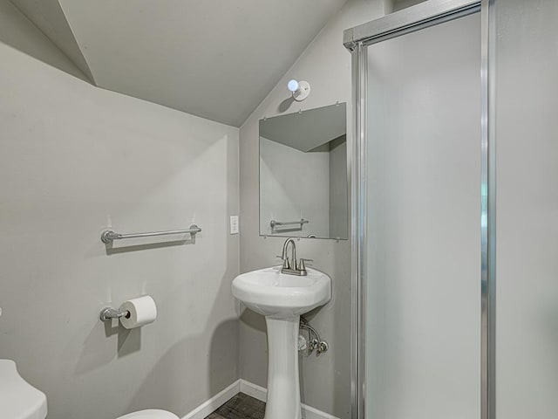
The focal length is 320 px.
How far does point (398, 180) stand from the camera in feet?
4.22

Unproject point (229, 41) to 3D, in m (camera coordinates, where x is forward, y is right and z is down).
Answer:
(1.68, -0.26, -0.89)

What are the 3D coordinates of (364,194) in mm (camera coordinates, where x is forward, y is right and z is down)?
(1344, 366, -65)

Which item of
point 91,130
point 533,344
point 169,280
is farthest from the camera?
point 169,280

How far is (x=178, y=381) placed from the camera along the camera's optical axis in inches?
73.0

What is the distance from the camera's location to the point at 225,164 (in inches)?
85.7

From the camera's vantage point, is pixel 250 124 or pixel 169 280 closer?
pixel 169 280

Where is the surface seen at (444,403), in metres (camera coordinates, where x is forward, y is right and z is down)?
(1.19, 0.62, 0.73)

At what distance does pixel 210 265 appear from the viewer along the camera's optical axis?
6.81 ft

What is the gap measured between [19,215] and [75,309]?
18.3 inches

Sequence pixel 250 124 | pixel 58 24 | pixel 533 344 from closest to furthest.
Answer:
pixel 533 344 → pixel 58 24 → pixel 250 124

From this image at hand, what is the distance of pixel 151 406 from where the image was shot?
1712mm

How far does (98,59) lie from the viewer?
4.55 ft

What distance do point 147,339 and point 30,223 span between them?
2.72ft

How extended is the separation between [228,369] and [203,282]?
692 mm

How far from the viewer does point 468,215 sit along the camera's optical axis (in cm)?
114

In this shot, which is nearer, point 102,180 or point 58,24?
point 58,24

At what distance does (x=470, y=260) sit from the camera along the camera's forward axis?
1.14 meters

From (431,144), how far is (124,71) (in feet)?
4.61

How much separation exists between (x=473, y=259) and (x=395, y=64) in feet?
2.72

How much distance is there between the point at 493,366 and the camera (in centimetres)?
106

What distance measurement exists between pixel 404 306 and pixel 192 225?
49.9 inches

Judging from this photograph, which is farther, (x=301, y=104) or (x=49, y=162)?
(x=301, y=104)
